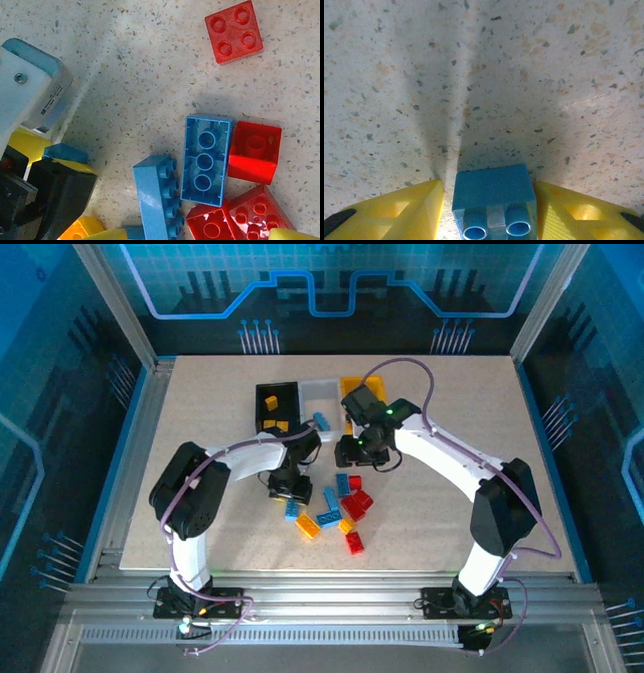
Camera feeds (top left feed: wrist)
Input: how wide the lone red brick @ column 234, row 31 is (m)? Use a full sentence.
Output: To grasp the lone red brick @ column 234, row 31, the gripper must open about 0.032m.
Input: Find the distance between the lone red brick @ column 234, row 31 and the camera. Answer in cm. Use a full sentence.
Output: The depth of the lone red brick @ column 234, row 31 is 17.6cm.
